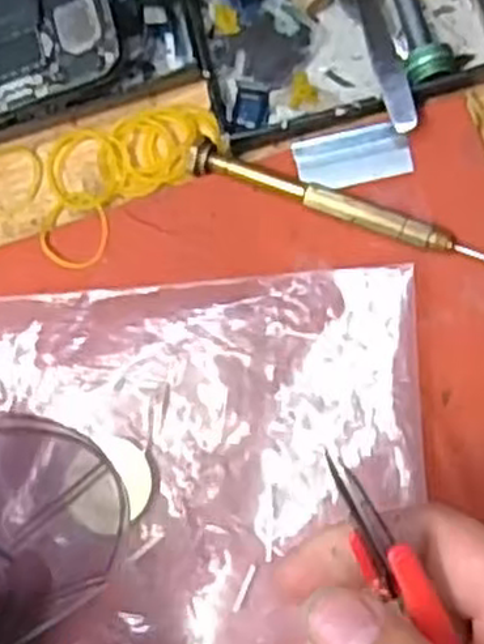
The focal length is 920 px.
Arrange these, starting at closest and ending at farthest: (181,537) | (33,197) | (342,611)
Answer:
(342,611) < (181,537) < (33,197)

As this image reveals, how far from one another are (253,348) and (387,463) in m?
0.056

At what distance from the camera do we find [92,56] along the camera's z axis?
0.302 metres

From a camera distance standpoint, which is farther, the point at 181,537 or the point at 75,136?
the point at 75,136

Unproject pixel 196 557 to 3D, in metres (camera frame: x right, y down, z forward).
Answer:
(-0.014, 0.075, 0.292)

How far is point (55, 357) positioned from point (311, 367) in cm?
8.3

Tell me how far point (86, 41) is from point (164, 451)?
0.136 metres

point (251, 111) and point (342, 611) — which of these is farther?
point (251, 111)

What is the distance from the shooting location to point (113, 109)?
333 millimetres

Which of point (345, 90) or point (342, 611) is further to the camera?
point (345, 90)

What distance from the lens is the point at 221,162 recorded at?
314 mm

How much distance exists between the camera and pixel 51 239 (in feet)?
1.062

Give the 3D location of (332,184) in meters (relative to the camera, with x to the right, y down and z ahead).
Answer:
(0.031, -0.046, 0.312)

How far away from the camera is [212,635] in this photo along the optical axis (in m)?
0.288

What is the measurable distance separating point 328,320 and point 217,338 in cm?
3.7

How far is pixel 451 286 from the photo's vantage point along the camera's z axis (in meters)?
0.299

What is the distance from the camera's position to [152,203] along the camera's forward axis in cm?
32.1

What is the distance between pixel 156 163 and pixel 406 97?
8.8cm

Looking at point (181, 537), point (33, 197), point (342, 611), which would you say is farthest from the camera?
point (33, 197)

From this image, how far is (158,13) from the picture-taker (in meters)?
0.319

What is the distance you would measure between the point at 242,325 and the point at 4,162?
0.110 metres

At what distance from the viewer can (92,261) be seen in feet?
1.047

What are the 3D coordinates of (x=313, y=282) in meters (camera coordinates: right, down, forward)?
(0.023, -0.013, 0.296)
